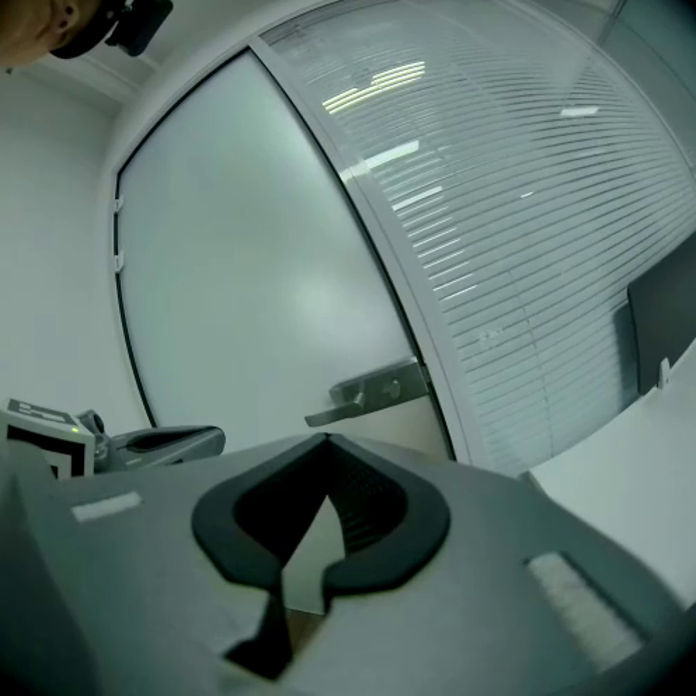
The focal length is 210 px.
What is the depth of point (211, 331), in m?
0.476
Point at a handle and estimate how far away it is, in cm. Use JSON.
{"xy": [375, 392], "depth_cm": 35.8}
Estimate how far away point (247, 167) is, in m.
0.424
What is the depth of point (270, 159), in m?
0.405
